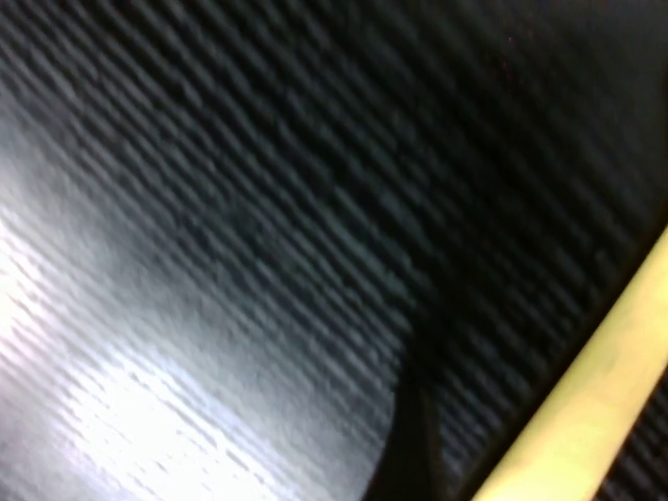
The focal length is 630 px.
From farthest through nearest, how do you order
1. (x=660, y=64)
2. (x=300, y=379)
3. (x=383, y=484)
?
(x=300, y=379), (x=660, y=64), (x=383, y=484)

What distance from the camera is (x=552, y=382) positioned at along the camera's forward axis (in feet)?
0.423

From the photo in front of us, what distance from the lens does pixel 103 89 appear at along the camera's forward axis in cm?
11.8

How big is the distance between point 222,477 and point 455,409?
0.054 m

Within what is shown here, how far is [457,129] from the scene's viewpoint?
116 mm

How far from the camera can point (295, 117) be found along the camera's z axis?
0.117 metres

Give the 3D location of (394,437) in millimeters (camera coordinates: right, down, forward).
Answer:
(9, 26, 95)

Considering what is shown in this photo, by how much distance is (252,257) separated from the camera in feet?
0.413

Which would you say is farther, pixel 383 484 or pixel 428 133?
pixel 428 133

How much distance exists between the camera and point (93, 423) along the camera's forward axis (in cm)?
13.9

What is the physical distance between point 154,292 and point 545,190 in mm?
79

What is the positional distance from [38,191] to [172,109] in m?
0.032

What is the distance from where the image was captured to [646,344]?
120 mm

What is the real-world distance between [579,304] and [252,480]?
0.079 meters

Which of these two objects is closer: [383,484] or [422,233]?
[383,484]

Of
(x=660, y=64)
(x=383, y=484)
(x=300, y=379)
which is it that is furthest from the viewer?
(x=300, y=379)

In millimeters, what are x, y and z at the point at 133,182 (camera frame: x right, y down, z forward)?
(-38, -16, 123)

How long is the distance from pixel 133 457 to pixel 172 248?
0.050 metres

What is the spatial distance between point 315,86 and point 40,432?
0.096 m

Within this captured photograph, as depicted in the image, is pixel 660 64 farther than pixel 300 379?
No

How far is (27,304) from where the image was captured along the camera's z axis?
0.431ft

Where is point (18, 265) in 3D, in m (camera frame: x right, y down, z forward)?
(-0.063, 0.000, 0.129)

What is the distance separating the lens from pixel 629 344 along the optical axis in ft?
0.395
